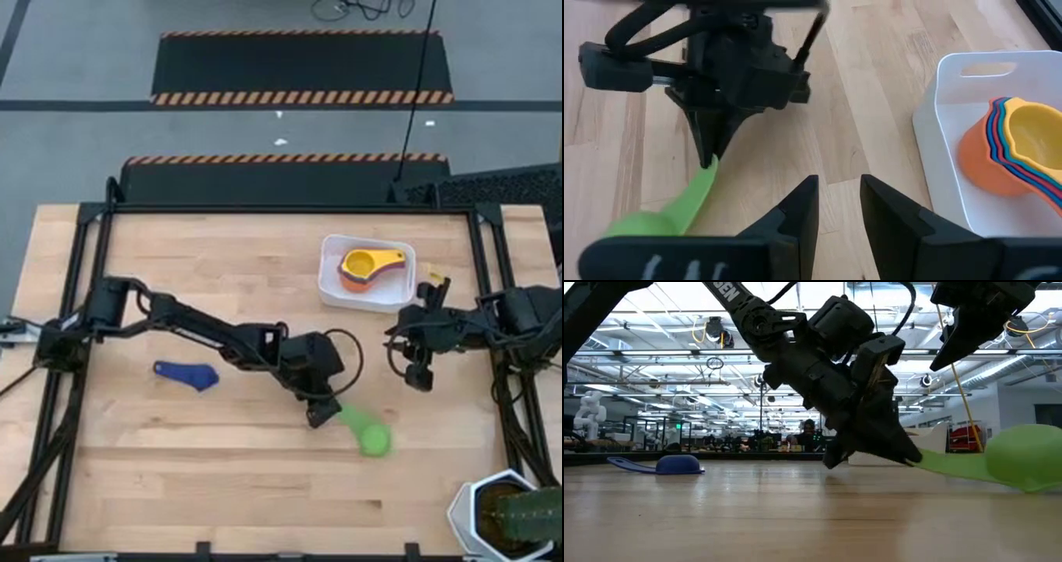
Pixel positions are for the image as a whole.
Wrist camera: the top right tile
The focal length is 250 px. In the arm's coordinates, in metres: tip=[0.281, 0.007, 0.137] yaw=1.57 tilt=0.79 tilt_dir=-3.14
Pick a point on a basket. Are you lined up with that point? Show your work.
Basket: at (953, 77)
Going straight down, the gripper lands at: (823, 224)
Gap right in the image: about 0.133 m
Gap up in the image: about 0.138 m
Image right, in the arm's axes = (cos(yaw), sin(yaw)) = (cos(1.57), sin(1.57)) = (0.001, 1.000)
Image up, in the arm's axes = (-sin(yaw), cos(yaw)) = (-1.000, 0.001)
Move = gap right * image right + gap up * image up = 0.133 * (0.001, 1.000) + 0.138 * (-1.000, 0.001) = (-0.138, 0.133) m
New position = tip + move = (0.281, 0.007) + (-0.138, 0.133) = (0.143, 0.140) m
Length of the move = sqrt((-0.138)^2 + 0.133^2) = 0.192 m
Lined up (within 0.02 m)? 0.192 >= 0.02, so no
